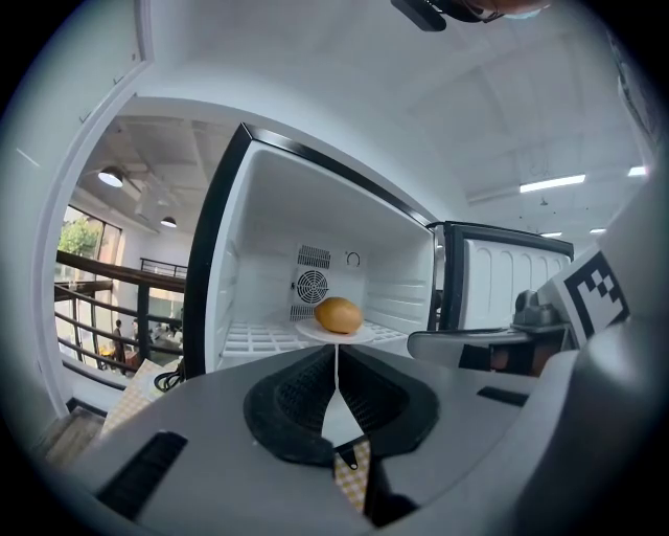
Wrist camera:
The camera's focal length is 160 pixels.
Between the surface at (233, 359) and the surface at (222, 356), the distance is 0.6 in.
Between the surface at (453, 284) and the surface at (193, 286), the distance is 15.8 in.
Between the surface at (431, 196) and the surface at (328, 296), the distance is 90.6 in.
